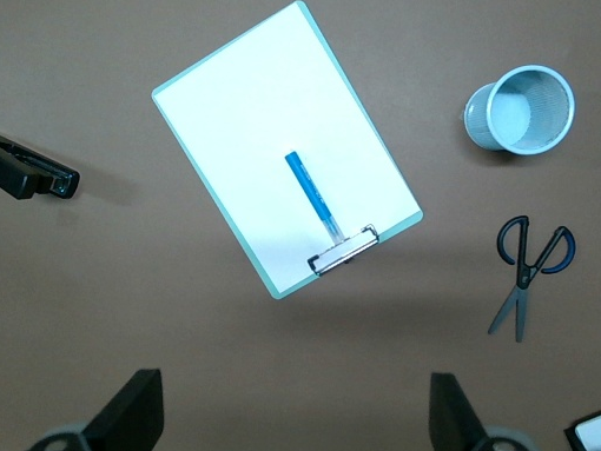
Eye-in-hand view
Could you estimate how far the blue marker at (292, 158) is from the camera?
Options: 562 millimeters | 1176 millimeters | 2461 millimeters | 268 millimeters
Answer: 562 millimeters
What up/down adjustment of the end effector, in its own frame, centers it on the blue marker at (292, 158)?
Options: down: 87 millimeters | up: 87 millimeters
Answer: up: 87 millimeters
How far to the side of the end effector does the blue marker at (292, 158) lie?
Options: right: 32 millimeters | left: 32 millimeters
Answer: left: 32 millimeters
